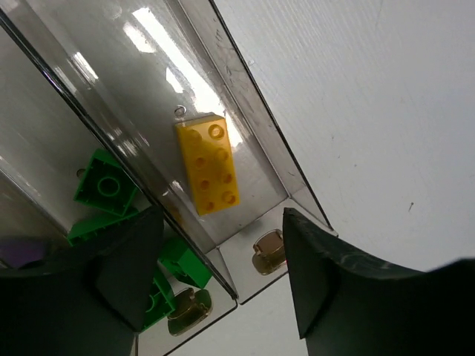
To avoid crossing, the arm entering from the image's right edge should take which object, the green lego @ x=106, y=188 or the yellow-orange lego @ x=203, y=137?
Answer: The yellow-orange lego
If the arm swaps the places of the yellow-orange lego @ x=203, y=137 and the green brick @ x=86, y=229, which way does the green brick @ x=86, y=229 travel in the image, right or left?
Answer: Right
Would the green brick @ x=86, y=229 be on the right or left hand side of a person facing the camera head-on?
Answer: Right
